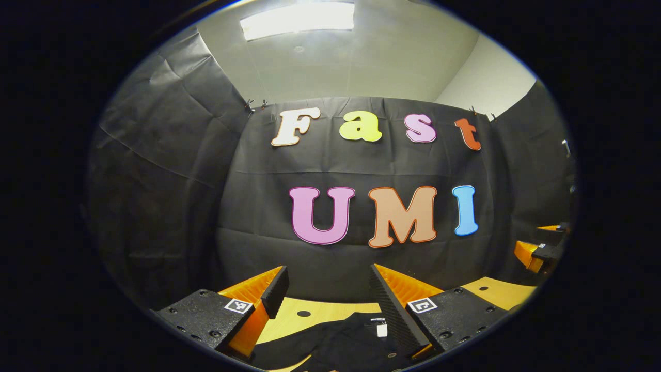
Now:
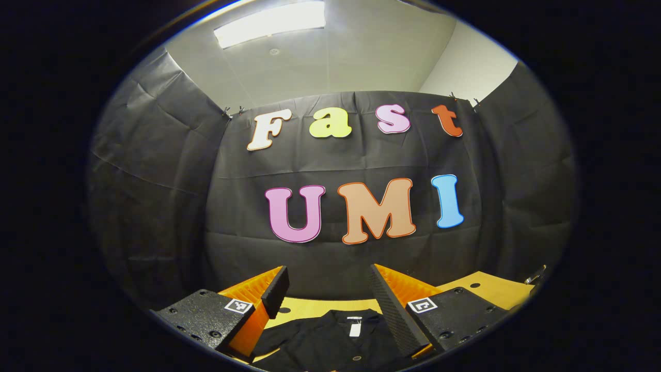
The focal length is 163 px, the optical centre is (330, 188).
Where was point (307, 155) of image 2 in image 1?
[336, 156]
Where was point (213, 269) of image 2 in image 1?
[222, 269]
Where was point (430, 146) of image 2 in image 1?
[453, 157]
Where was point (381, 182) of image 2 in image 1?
[408, 189]
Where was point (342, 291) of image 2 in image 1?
[361, 294]
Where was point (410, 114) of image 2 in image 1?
[436, 125]
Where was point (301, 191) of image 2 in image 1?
[330, 192]
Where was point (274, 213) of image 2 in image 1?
[298, 212]
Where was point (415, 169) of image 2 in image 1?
[440, 179]
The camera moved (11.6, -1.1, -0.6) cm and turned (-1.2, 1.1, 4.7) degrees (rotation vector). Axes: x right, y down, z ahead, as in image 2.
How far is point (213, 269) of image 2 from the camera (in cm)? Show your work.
Match in image 1: (222, 269)
Lens distortion: too large to triangulate
Estimated depth ≈ 62.9 cm
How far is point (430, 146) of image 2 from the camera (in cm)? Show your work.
Match in image 1: (453, 157)
Lens distortion: too large to triangulate
Estimated depth ≈ 67.9 cm
